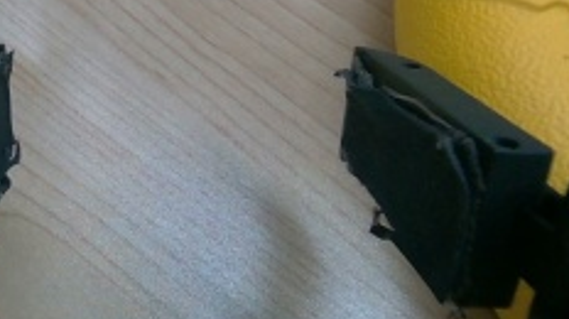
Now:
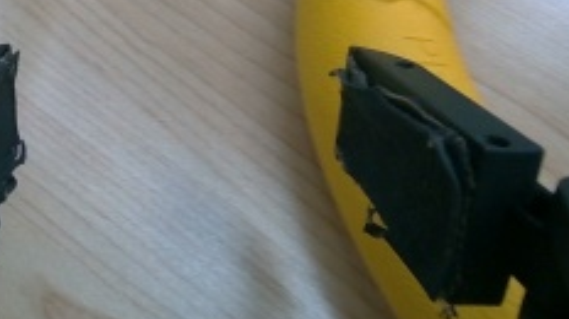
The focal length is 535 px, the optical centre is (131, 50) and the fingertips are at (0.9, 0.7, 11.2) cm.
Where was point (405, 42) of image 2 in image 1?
[564, 62]
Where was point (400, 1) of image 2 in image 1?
[553, 10]
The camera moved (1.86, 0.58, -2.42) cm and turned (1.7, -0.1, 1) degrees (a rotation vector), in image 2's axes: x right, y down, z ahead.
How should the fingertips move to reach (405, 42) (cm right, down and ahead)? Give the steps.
Match in image 1: (564, 62)
Lens distortion: small
Without the rotation = (564, 62) rotated by (-1.7, 0.1, -1) degrees = (566, 70)
Shift in x = 566 - 405 = 161 px
Pixels from centre = 566 - 131 = 435 px
Depth = (focal length * move right - pixels from centre * move ahead) / shift = (535 * 1.86 - 435 * (-2.42)) / 161 = (995.1 - (-1052.7)) / 161 = 2047.8 / 161 = 12.7 cm
Right of the camera = (x - centre x) * depth / focal length = (405 - 131) * 12.7 / 535 = 6.5 cm
Down from the camera = (y - centre y) * depth / focal length = (42 - 50) * 12.7 / 535 = -0.2 cm
Offset = (right, down, depth) - fingertips = (6.5, -0.2, 12.7) - (0.9, 0.7, 11.2) = (5.6, -0.9, 1.5) cm
Between the fingers? no
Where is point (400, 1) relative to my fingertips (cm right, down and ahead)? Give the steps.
Match in image 1: (553, 10)
Lens distortion: small
Without the rotation = (553, 10) rotated by (-1.7, 0.1, -1) degrees = (553, 19)
Shift in x = 553 - 400 = 153 px
Pixels from centre = 553 - 131 = 422 px
Depth = (focal length * move right - pixels from centre * move ahead) / shift = (535 * 1.86 - 422 * (-2.42)) / 153 = (995.1 - (-1021.24)) / 153 = 2016.34 / 153 = 13.2 cm
Right of the camera = (x - centre x) * depth / focal length = (400 - 131) * 13.2 / 535 = 6.6 cm
Down from the camera = (y - centre y) * depth / focal length = (1 - 50) * 13.2 / 535 = -1.2 cm
Offset = (right, down, depth) - fingertips = (6.6, -1.2, 13.2) - (0.9, 0.7, 11.2) = (5.7, -1.9, 2.0) cm
Between the fingers? no
